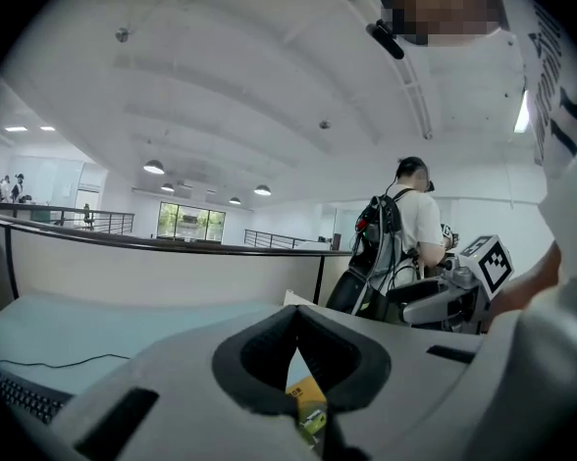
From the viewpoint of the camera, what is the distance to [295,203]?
547.2 cm

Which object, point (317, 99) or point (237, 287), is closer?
point (237, 287)

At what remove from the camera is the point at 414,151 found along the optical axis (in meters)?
2.327

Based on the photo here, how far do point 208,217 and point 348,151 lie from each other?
601.8 cm

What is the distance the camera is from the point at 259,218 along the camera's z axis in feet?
21.698

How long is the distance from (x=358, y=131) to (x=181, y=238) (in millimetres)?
7513

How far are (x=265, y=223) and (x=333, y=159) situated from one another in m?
3.765

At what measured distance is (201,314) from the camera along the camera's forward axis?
1.670 ft

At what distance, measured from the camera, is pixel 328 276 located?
3.744 ft

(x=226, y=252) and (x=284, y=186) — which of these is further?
(x=284, y=186)

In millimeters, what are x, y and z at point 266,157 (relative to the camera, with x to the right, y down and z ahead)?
(-766, -2514, 4760)

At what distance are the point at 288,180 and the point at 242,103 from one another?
11.432 feet

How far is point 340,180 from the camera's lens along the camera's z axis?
3.857 metres

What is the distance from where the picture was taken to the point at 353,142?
3472 millimetres

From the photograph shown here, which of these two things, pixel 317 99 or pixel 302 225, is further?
pixel 302 225

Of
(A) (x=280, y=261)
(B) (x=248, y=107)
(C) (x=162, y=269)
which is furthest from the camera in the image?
(B) (x=248, y=107)

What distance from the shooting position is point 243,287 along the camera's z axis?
71.3cm

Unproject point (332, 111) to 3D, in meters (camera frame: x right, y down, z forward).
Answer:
(0.911, -2.543, 2.568)

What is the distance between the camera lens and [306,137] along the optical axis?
11.552 feet

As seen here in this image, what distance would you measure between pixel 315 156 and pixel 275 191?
2529 millimetres

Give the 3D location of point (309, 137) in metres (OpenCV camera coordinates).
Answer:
(0.554, -2.495, 3.568)

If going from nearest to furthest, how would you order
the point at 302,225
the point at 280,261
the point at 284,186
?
the point at 280,261, the point at 302,225, the point at 284,186

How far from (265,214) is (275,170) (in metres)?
1.902
